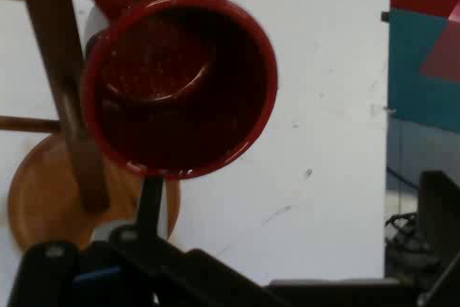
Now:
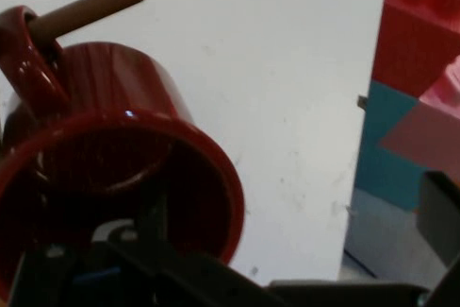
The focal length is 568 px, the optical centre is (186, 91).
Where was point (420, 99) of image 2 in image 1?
[450, 18]
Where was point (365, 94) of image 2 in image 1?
[387, 10]
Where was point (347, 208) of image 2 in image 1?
[384, 108]
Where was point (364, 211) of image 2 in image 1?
[417, 140]
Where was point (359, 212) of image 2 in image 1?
[412, 142]
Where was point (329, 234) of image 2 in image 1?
[372, 133]
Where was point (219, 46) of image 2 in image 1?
out of view
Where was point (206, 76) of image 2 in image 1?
hidden
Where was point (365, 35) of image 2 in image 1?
out of view
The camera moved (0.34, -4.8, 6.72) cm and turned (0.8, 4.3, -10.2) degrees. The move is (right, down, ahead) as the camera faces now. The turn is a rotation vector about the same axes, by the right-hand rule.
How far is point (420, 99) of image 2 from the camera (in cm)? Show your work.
In image 1: (450, 18)
Lens distortion: small
Corrected for the turn = (450, 18) rotated by (-0.8, -4.3, 10.2) degrees = (407, 71)
Disparity in y = 71 - 99 = -28 px
Pixels from centre = 71 - 91 = -20 px
Depth = (focal length * move down - pixels from centre * move ahead) / disparity = (568 * (-4.8) - (-20) * 6.72) / (-28) = (-2726.4 - (-134.4)) / (-28) = -2592 / (-28) = 92.6 cm
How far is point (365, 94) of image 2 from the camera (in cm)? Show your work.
In image 1: (387, 10)
Lens distortion: small
Corrected for the turn = (387, 10) rotated by (-0.8, -4.3, 10.2) degrees = (350, 52)
Disparity in y = 52 - 94 = -42 px
Pixels from centre = 52 - 91 = -39 px
Depth = (focal length * move down - pixels from centre * move ahead) / disparity = (568 * (-4.8) - (-39) * 6.72) / (-42) = (-2726.4 - (-262.08)) / (-42) = -2464.32 / (-42) = 58.7 cm
